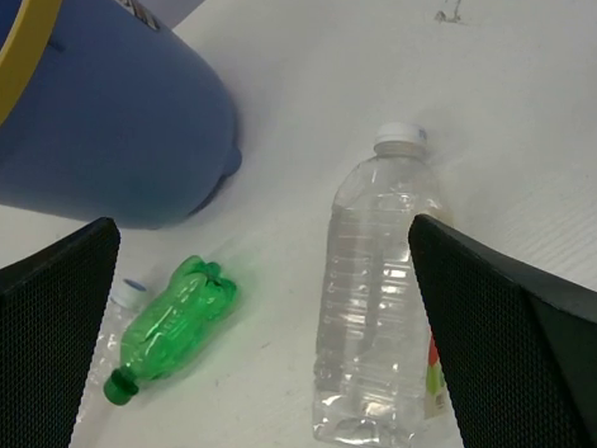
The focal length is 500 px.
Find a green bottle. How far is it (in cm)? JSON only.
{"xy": [173, 329], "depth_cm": 45.1}
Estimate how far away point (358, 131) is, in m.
0.47
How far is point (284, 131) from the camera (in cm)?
51.5
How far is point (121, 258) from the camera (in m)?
0.58
